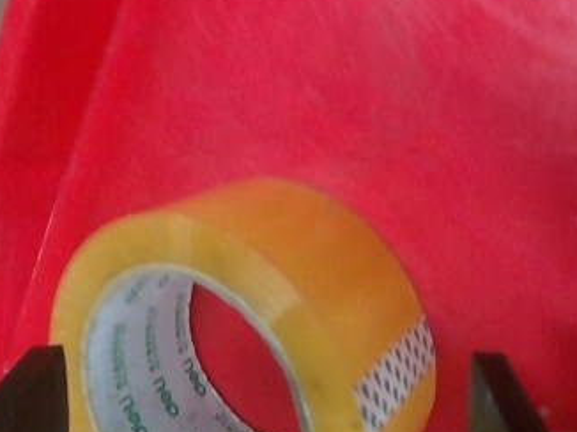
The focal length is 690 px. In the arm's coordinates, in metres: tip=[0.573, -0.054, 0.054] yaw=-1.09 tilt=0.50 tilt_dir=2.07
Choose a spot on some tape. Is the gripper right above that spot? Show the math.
Tape: pixel (278, 257)
Where the gripper would land: (288, 355)
Gap right in the picture ≈ -0.007 m
Gap up in the picture ≈ 0.022 m
Picture right, in the arm's axes = (cos(yaw), sin(yaw)) = (cos(-1.09), sin(-1.09)) = (0.462, -0.887)
Picture up, in the arm's axes = (-sin(yaw), cos(yaw)) = (0.887, 0.462)
Move = gap right × picture right + gap up × picture up = -0.007 × (0.462, -0.887) + 0.022 × (0.887, 0.462) = (0.016, 0.016) m
Goal = tip + move = (0.573, -0.054) + (0.016, 0.016) = (0.589, -0.038) m
Distance to move = √(0.016² + 0.016²) = 0.023 m
Lined up (within 0.02 m)? 0.023 ≥ 0.02, so no
